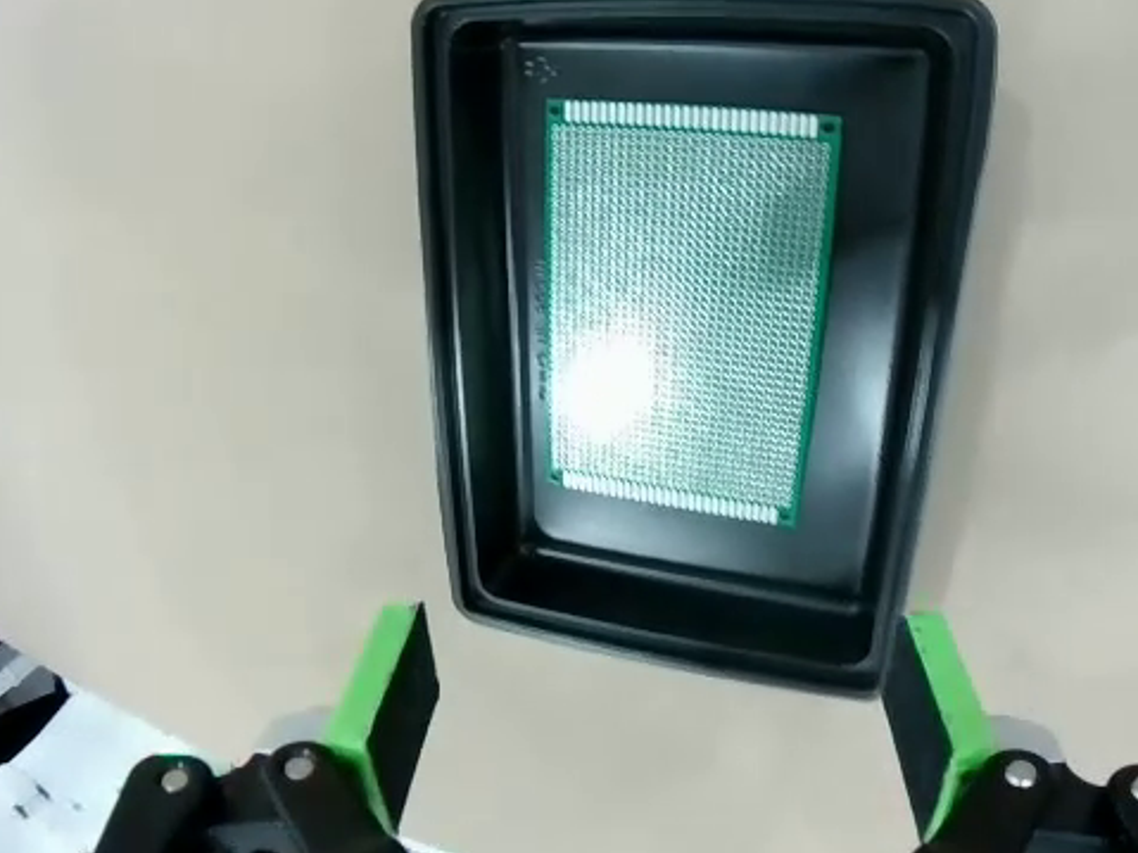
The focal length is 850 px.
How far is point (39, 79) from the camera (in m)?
0.278
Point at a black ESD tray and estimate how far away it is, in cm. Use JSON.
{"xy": [751, 599], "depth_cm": 25.9}
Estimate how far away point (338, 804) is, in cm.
8.5
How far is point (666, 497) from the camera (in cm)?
26.0
